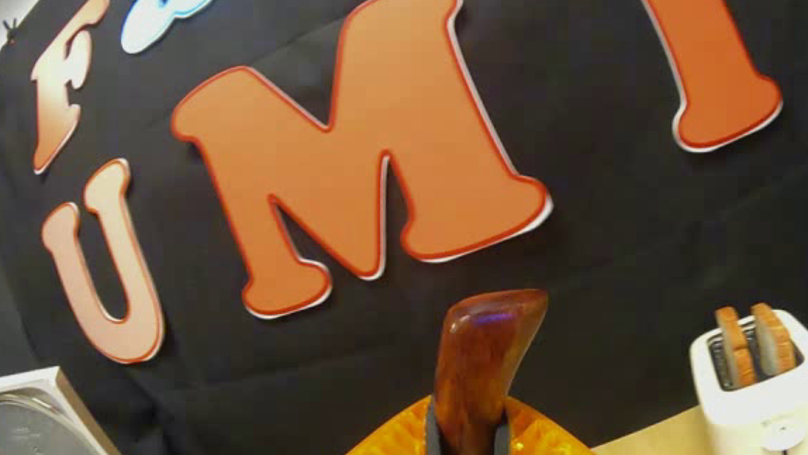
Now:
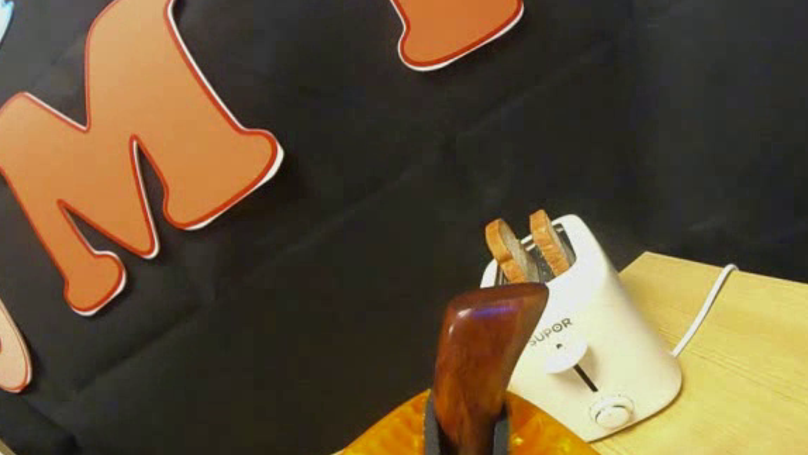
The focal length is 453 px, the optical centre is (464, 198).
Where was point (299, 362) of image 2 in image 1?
hidden
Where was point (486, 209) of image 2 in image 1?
[704, 290]
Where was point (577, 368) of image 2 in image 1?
[787, 449]
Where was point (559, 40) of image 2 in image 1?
[800, 139]
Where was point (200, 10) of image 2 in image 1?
[482, 32]
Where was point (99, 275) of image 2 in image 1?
[297, 283]
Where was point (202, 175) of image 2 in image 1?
[457, 211]
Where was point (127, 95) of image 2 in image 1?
[387, 105]
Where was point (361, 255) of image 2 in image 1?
[590, 316]
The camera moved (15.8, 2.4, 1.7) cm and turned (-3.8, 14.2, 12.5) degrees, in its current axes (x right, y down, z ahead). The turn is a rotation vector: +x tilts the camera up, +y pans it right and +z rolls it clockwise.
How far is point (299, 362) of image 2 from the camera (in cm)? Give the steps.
Same point in image 1: hidden, so can't triangulate
Depth by eye ≈ 48.6 cm
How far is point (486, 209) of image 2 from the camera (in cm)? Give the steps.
Same point in image 1: (704, 290)
Lens distortion: too large to triangulate
Depth by eye ≈ 51.9 cm
